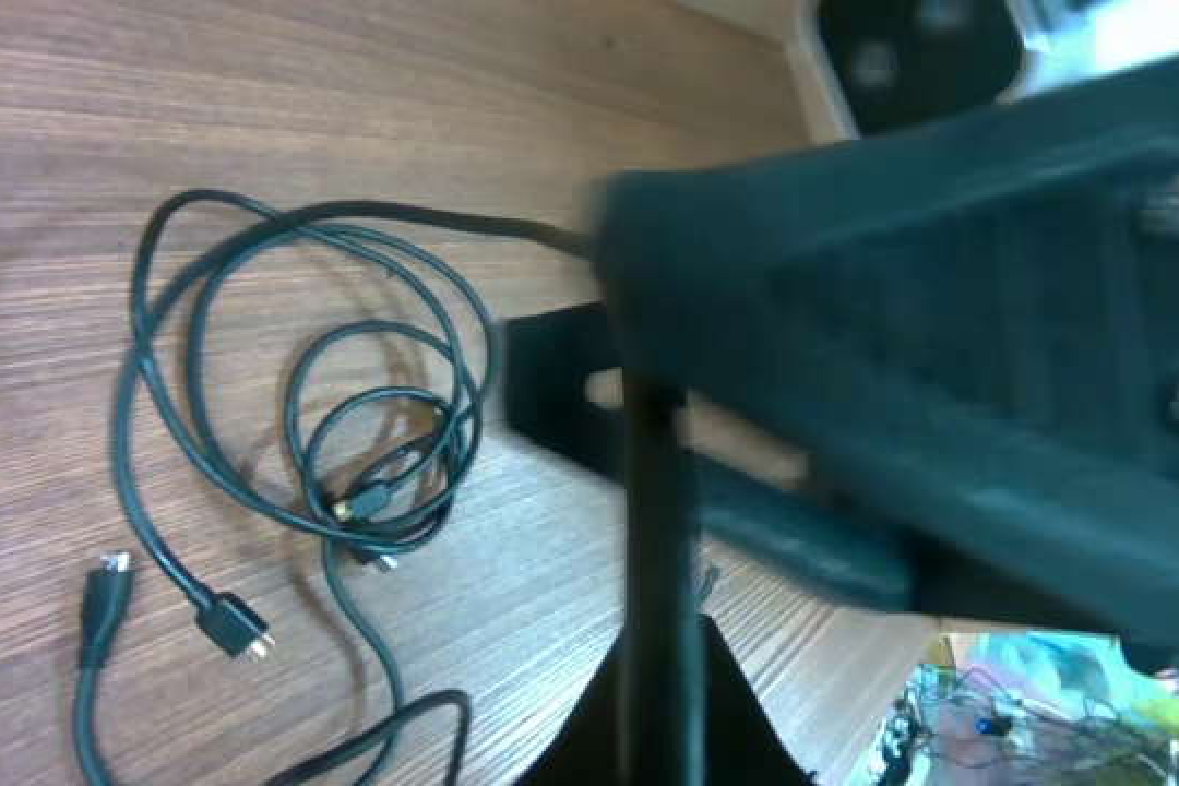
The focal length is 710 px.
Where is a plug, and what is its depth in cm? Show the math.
Position in the image: (232, 625)
Endpoints: (212, 605), (263, 656)
Span in the image = √((263 - 212)² + (656 - 605)²) = 72 px
Real span ≈ 3.4 cm
Distance = focal length × real span / span in the image = 710 × 3.4 / 72 = 33.5 cm
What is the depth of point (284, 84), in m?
0.389
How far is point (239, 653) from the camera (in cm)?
32.2
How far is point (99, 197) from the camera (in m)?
0.314
